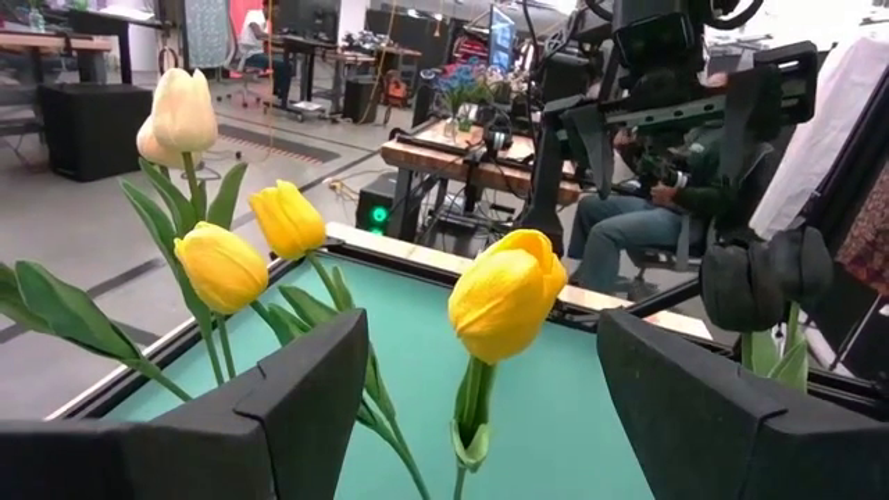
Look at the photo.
Side of the long green leaf at (60, 303) with respect to the end effector: left or right?
=> left
How much lateral travel brings the tool tip in line with the yellow tulip at (510, 284)?
=> right: 0.4 in
how far do I still have to push forward to be even with the long green leaf at (60, 303)
=> around 2.9 in
How far must you still advance to be level with the yellow tulip at (510, 284)?
=> around 1.2 in
